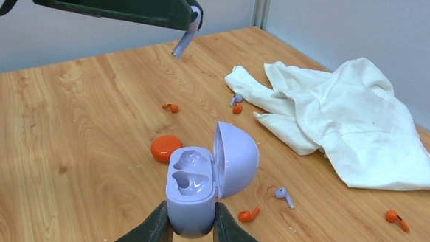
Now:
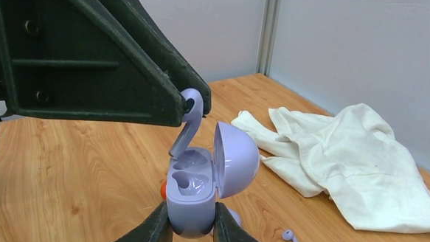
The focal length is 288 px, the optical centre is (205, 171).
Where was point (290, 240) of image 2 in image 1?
[284, 197]
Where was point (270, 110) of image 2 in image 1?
[265, 65]
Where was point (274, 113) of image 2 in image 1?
[269, 68]
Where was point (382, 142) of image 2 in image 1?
[381, 98]
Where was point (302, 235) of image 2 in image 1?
[295, 193]
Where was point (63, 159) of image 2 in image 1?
[47, 117]
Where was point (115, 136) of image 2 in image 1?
[103, 93]
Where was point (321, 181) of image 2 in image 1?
[316, 139]
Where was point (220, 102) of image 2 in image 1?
[214, 57]
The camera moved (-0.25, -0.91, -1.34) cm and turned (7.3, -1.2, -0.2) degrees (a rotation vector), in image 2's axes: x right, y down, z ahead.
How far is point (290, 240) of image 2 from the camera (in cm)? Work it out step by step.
Same point in image 1: (284, 197)
Lens distortion: small
Without the rotation = (284, 197) rotated by (-7.3, 1.2, 0.2) degrees = (292, 235)
Shift in y = 235 − 240 = -5 px, too small to triangulate
Depth by eye ≈ 39.9 cm
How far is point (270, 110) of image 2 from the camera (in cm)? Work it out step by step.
Same point in image 1: (265, 65)
Lens distortion: small
Without the rotation = (265, 65) rotated by (-7.3, 1.2, 0.2) degrees = (269, 105)
Shift in y = 105 − 110 = -5 px, too small to triangulate
Depth by eye ≈ 63.3 cm
